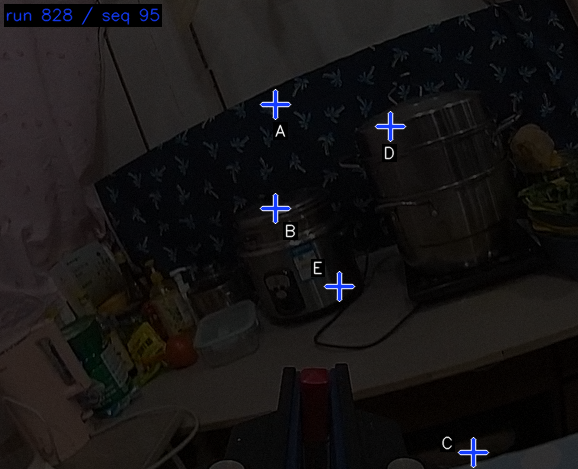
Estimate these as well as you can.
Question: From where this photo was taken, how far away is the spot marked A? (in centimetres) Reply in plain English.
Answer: The spot marked A appears at a camera distance of 116.6 centimeters.

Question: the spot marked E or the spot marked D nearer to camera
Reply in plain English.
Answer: Out of the spot marked E and the spot marked D, closest to the camera is the spot marked D.

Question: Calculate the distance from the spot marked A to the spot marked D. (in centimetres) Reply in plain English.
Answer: Measured in 3D, the distance from the spot marked A to the spot marked D is 44.5 centimeters.

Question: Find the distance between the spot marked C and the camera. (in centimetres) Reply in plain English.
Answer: From the viewpoint of this photo, the spot marked C is 103.5 centimeters away.

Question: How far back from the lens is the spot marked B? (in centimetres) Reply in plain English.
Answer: The range from the camera to the spot marked B is 99.8 centimeters.

